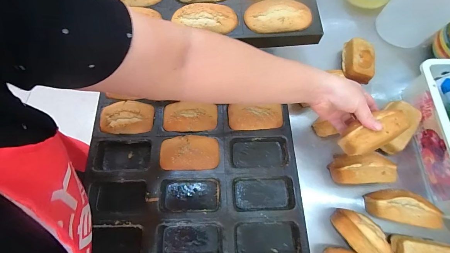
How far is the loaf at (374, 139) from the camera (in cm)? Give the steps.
Edge pixels: (341, 148), (405, 115)
True size ≈ 11.2 cm
Apparent size = √((405 − 341)² + (148 − 115)²) = 72 px
Focal length ≈ 240 px
Distance = focal length × true size ÷ apparent size = 240 × 11.2 ÷ 72 = 37.3 cm
